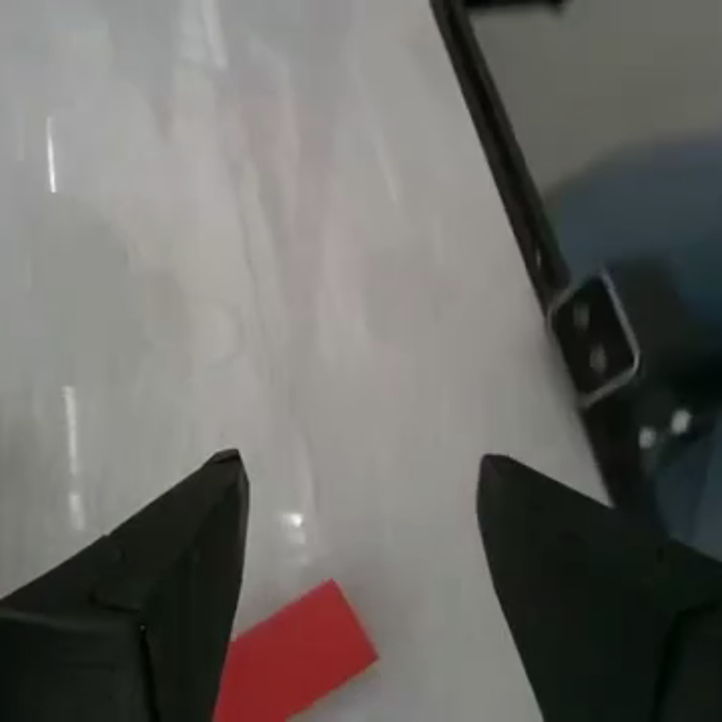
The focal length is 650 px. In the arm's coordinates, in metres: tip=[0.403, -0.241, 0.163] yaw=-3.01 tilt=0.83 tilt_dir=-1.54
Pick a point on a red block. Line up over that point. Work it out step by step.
Red block: at (297, 654)
Where the gripper would land: (295, 595)
Gap right in the image ~ 0.000 m
Gap up in the image ~ -0.019 m
Image right, in the arm's axes = (cos(yaw), sin(yaw)) = (cos(-3.01), sin(-3.01)) = (-0.991, -0.131)
Image up, in the arm's axes = (-sin(yaw), cos(yaw)) = (0.131, -0.991)
Move = gap right * image right + gap up * image up = 0.000 * (-0.991, -0.131) + (-0.019) * (0.131, -0.991) = (-0.002, 0.019) m
Goal = tip + move = (0.403, -0.241) + (-0.002, 0.019) = (0.401, -0.222) m
Distance to move = sqrt((-0.002)**2 + 0.019**2) = 0.019 m
Lined up before moving (within 0.02 m)? 0.019 < 0.02, so yes
